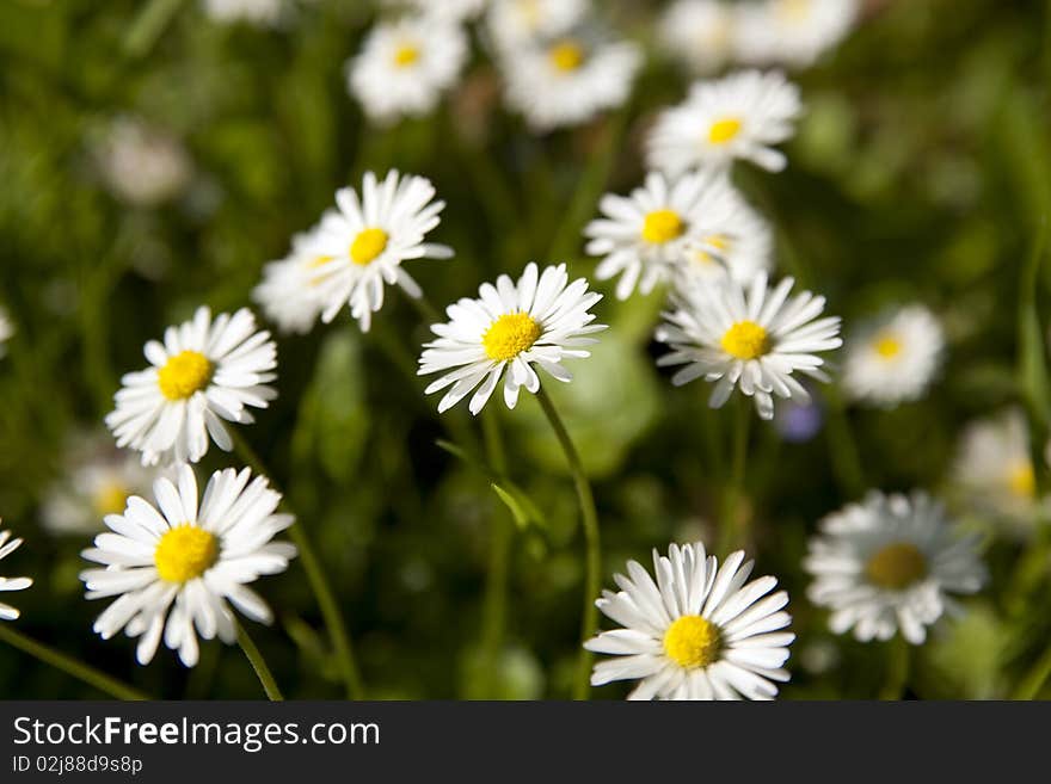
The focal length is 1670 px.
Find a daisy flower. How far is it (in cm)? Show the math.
Position in the image: (188, 562)
Edges: (94, 629), (278, 495)
Size in the image = √((278 - 94)² + (629 - 495)²) = 228 px
True size ≈ 2.4 cm
Distance from the camera = focal length × true size / size in the image = 1670 × 2.4 / 228 = 17.6 cm
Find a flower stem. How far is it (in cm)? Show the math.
Position in the image: (589, 542)
Edges: (541, 387), (587, 697)
Size in the image = √((587 - 541)² + (697 - 387)²) = 313 px
True size ≈ 3.7 cm
Distance from the camera = focal length × true size / size in the image = 1670 × 3.7 / 313 = 19.7 cm
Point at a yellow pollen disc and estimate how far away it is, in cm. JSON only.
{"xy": [185, 553], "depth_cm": 17.9}
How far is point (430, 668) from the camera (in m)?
0.252
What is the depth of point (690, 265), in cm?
21.9
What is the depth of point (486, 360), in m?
0.188
